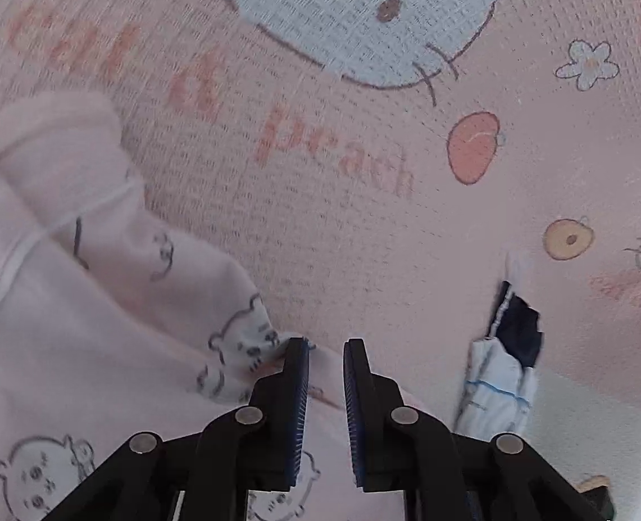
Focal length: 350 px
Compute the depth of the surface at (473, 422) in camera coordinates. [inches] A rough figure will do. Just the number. 10
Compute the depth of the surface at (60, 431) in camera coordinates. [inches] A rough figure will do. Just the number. 3
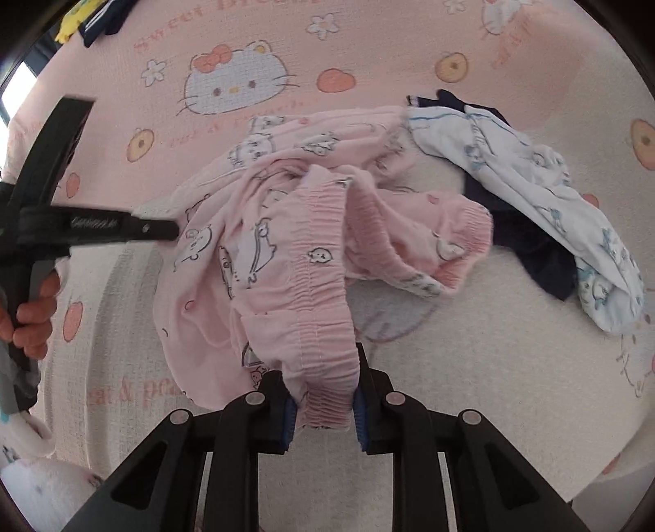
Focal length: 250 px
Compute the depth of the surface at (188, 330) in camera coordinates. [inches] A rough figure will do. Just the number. 4
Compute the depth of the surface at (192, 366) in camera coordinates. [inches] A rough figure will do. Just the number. 4
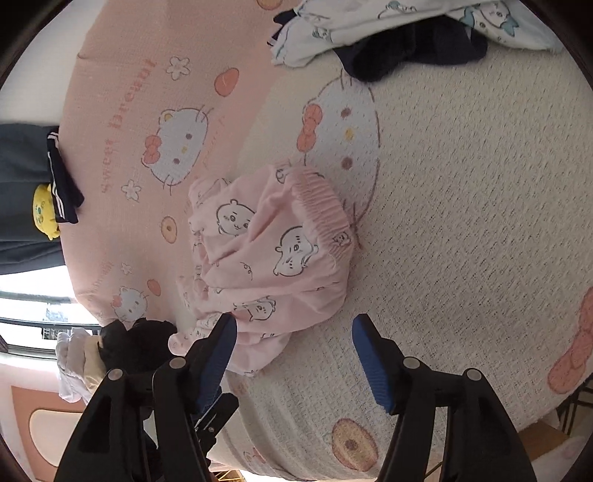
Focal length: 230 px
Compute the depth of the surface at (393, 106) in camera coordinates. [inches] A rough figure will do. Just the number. 5
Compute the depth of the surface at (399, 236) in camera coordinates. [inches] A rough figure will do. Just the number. 5
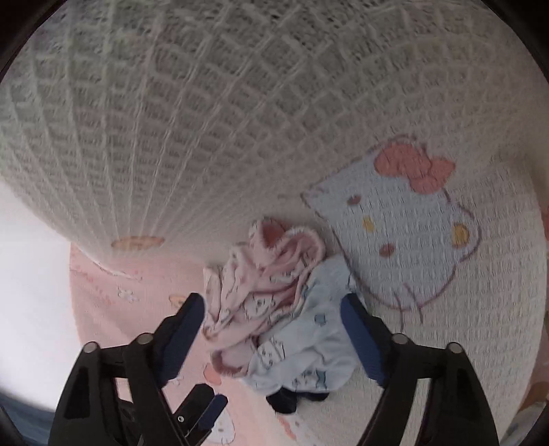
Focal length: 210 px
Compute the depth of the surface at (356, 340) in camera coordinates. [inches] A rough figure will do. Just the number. 3
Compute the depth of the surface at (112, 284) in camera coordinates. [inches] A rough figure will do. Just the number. 16
